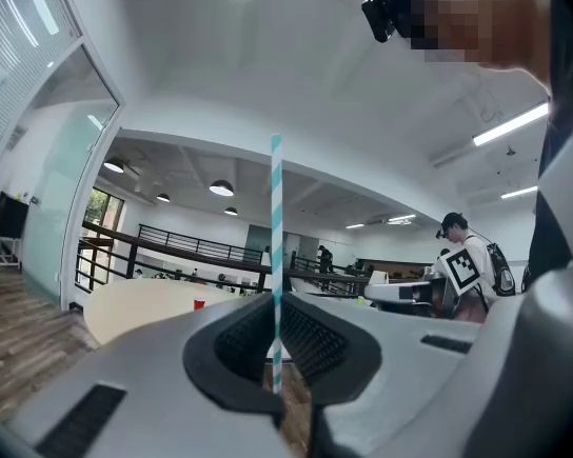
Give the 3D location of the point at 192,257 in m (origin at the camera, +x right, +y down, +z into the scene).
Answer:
(-0.900, 0.285, 1.377)

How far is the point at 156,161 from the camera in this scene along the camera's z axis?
4.23m

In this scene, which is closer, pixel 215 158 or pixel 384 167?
pixel 384 167

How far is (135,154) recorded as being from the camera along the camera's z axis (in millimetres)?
3338

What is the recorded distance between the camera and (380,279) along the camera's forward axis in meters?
1.44

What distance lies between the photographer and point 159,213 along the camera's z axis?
6.03 metres

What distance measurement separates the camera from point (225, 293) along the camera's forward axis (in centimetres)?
120.4

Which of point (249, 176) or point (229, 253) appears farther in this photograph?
point (229, 253)

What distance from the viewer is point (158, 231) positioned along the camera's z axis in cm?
604.5

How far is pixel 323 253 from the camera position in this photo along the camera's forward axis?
24.273ft

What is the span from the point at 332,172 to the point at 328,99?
135.2 centimetres

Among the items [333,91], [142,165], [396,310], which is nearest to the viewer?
[396,310]

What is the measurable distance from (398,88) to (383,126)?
74.0 centimetres

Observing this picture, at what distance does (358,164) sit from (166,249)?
2532mm

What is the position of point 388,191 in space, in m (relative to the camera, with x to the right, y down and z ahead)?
(1.540, -0.552, 2.144)

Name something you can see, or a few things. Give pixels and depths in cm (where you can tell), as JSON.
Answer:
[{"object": "cup", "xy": [198, 303], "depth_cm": 76.4}, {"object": "teal-and-white striped straw", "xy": [275, 224]}]

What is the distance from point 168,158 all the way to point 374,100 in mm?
5783

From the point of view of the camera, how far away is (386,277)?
141.6 centimetres
